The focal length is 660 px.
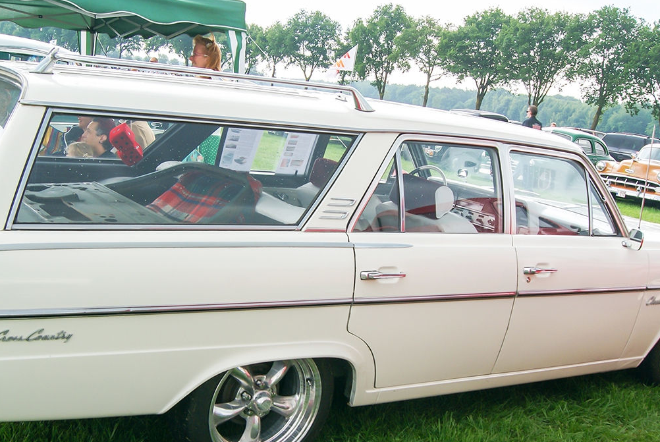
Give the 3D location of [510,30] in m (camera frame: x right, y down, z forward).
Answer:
(13.93, -14.65, 52.82)

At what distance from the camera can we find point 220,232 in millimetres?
2580

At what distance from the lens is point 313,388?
291 cm

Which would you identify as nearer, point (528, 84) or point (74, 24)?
point (74, 24)

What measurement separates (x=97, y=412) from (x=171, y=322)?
416 millimetres

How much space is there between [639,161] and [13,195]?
16223 mm

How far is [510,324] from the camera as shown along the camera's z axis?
3.32 metres

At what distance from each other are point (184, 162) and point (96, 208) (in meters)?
0.52

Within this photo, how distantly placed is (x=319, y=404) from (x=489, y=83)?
5572 centimetres

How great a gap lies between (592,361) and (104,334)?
282 cm

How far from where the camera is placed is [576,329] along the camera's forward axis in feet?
11.8

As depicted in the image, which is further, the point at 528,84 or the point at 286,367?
the point at 528,84

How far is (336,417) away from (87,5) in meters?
4.57

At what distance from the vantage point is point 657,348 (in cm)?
426

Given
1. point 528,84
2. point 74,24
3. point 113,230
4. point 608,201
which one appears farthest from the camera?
point 528,84

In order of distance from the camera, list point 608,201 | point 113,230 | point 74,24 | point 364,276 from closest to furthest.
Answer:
point 113,230
point 364,276
point 608,201
point 74,24

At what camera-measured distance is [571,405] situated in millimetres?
3955

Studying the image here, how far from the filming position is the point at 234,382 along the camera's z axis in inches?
109

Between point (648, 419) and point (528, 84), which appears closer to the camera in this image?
point (648, 419)

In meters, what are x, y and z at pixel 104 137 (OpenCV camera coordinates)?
(-0.94, -0.35, 2.75)

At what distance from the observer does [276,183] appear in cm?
300

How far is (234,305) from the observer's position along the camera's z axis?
2488 mm

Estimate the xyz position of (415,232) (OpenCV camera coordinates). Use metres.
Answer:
(0.40, 0.05, 3.09)
